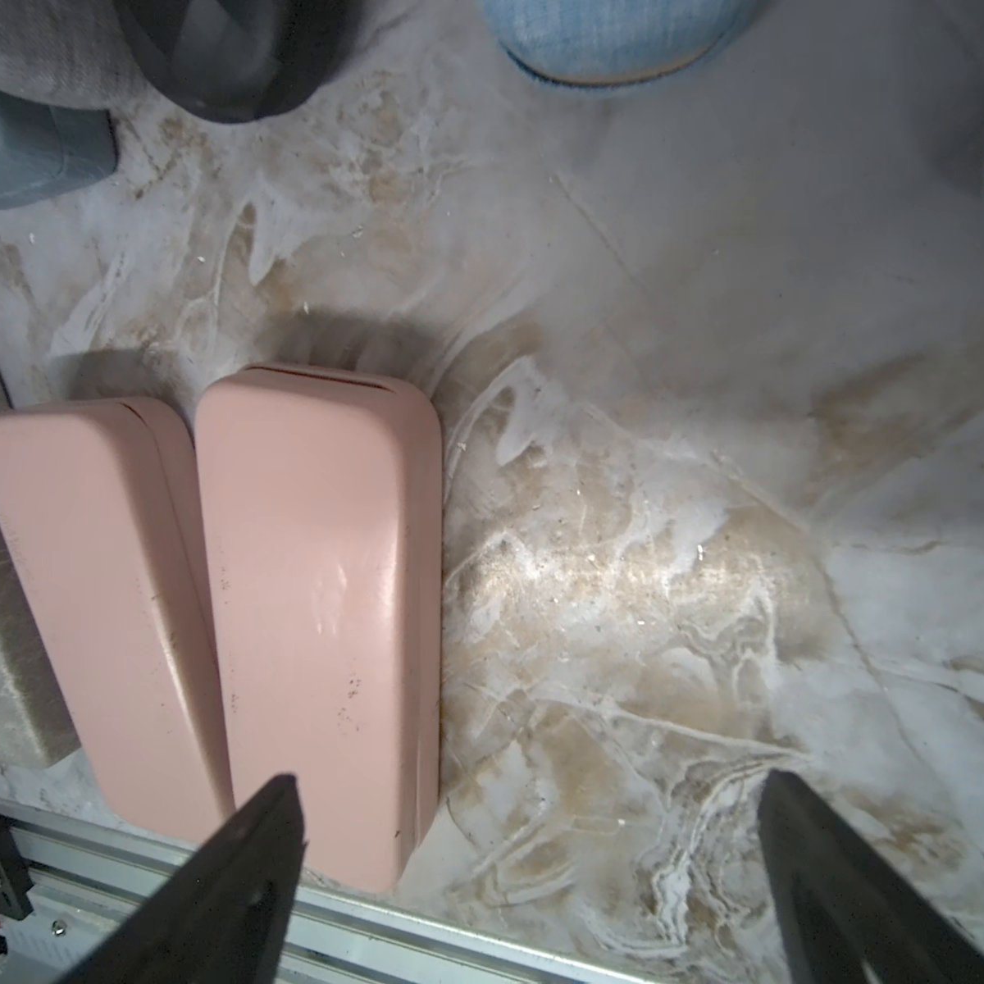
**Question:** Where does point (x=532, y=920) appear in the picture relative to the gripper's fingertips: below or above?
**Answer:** Below.

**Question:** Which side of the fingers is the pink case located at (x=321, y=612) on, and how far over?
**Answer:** 2.5 inches left.

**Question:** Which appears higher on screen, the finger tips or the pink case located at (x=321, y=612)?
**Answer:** The pink case located at (x=321, y=612).

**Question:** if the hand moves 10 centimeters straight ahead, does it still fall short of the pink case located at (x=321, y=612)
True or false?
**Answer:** False.

